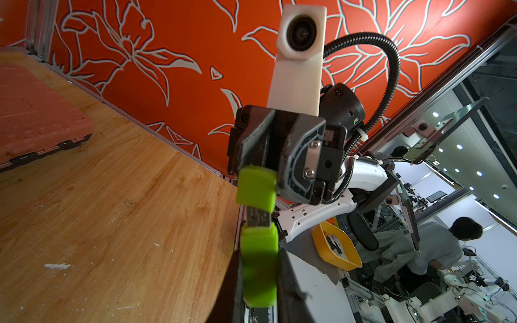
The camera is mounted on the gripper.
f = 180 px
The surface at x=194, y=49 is 10.5 in above the table.
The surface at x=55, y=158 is 0.0 in above the table.
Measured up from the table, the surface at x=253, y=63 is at 13.7 in.
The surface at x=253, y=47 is 15.0 in above the table.
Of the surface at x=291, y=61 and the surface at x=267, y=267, the surface at x=291, y=61 is higher.
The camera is 16.0 in above the table.
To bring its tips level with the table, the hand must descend 13.2 in.
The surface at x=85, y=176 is 0.0 in above the table.
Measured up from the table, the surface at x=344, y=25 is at 23.0 in.
